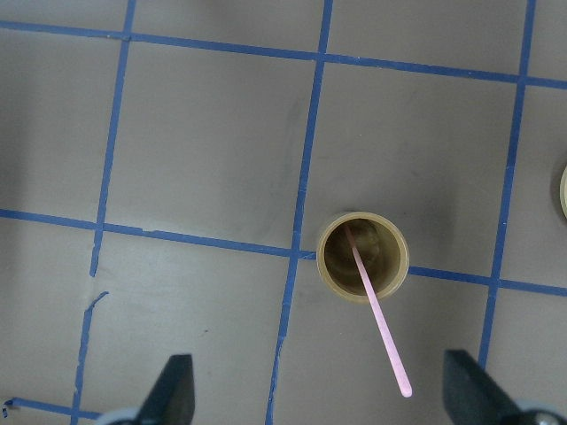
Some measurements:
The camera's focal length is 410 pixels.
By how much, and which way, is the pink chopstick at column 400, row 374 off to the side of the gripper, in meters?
right 0.070 meters
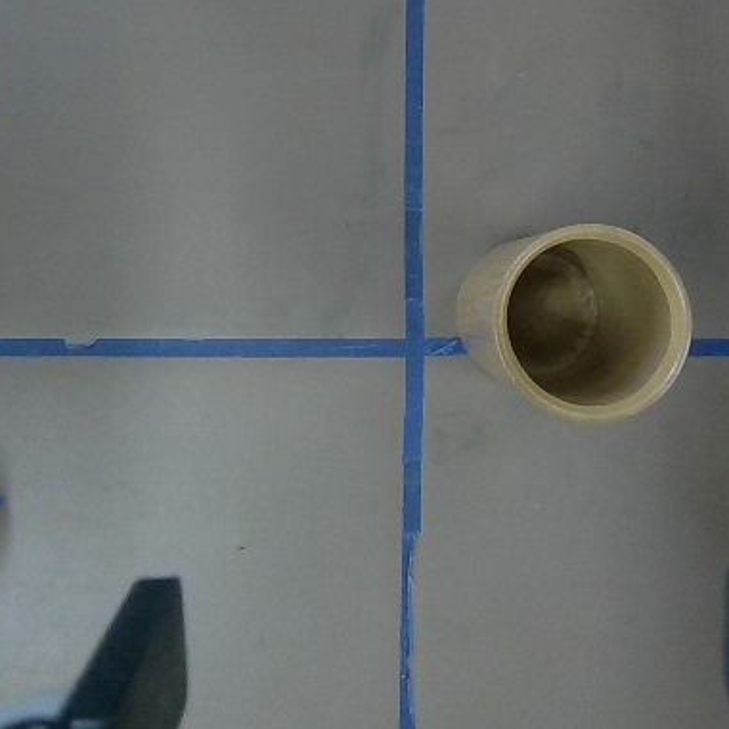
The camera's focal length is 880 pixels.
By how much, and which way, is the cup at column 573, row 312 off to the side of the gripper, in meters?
right 0.090 meters
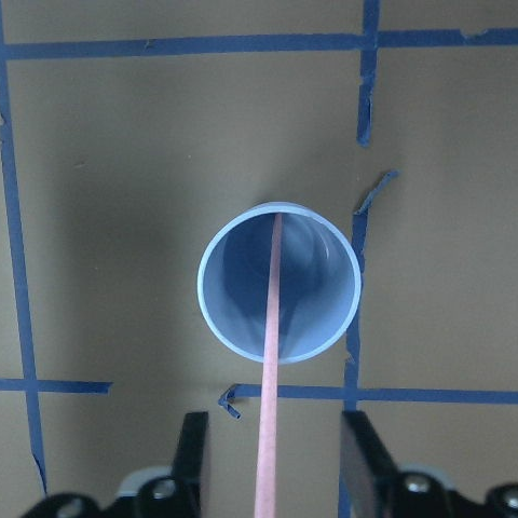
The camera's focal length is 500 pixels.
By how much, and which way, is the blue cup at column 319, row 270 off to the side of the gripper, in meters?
right 0.041 meters
